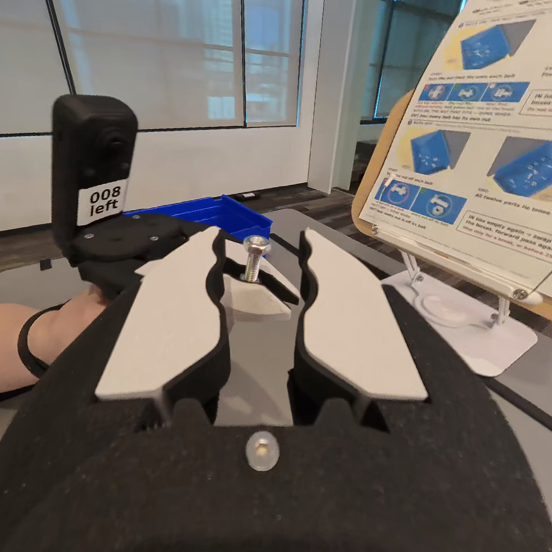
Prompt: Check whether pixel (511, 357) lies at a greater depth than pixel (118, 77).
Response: no

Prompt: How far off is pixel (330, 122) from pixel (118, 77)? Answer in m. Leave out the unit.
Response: 2.19

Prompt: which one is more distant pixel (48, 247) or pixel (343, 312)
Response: pixel (48, 247)

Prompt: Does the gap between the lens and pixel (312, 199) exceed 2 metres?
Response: yes

